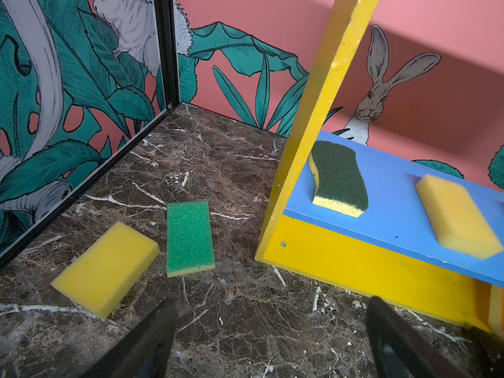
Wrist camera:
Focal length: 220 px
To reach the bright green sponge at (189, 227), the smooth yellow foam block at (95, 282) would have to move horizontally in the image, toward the right.
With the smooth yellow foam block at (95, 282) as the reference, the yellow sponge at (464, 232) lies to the right in the picture.
